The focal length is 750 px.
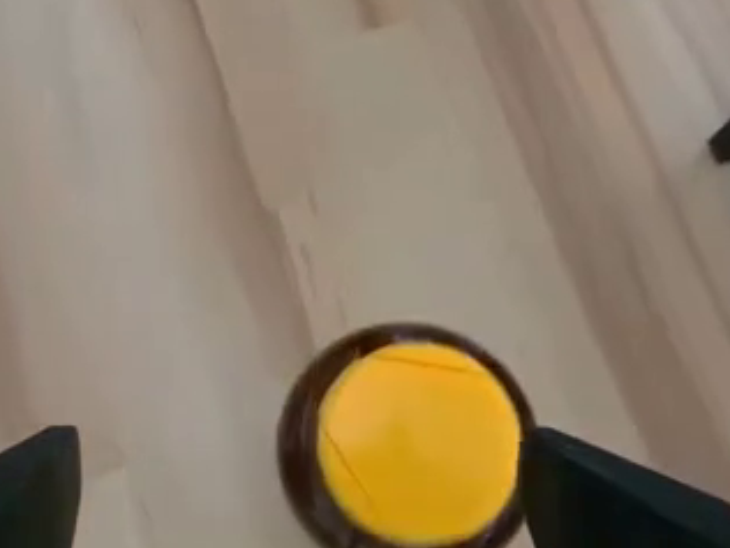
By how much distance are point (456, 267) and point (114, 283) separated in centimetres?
14.9

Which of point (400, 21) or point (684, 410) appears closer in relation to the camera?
point (684, 410)

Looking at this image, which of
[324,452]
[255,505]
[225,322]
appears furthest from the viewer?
[225,322]

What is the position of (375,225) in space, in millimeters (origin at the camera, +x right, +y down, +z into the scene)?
(3, -21, 332)

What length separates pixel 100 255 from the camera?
32.4 cm

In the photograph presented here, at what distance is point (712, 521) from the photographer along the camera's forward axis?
0.262 feet

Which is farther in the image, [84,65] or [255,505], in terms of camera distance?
[84,65]

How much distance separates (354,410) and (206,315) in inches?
6.19

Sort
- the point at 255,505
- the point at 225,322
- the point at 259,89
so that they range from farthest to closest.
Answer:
1. the point at 259,89
2. the point at 225,322
3. the point at 255,505

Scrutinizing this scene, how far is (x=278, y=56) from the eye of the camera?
35.5 centimetres

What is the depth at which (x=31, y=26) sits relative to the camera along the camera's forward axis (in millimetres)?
357

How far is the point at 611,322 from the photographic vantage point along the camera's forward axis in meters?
0.324

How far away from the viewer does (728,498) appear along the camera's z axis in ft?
1.004

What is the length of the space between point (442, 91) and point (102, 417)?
0.685 feet

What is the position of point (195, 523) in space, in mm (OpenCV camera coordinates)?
(-70, 102, 293)

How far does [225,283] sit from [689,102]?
0.214 metres

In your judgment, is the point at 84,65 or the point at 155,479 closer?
the point at 155,479

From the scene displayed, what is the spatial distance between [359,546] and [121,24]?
28.4cm

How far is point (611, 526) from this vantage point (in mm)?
88

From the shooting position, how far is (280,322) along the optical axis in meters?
0.319

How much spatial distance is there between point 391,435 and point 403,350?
0.021 m

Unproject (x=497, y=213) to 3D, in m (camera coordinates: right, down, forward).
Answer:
(0.055, -0.025, 0.335)

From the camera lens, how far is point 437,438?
0.571 feet
